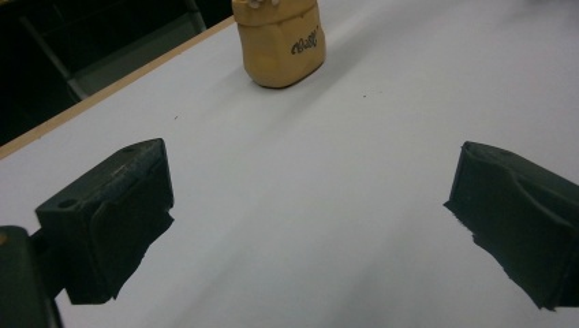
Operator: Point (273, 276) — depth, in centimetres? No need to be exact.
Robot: about 15 cm
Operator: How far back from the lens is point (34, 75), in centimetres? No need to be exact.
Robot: about 126 cm
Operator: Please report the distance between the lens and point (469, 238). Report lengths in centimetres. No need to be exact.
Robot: about 14 cm
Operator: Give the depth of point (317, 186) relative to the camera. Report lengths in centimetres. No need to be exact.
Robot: about 18 cm
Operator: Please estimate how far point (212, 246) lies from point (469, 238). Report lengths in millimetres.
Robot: about 134 mm
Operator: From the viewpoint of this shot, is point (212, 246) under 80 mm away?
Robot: no
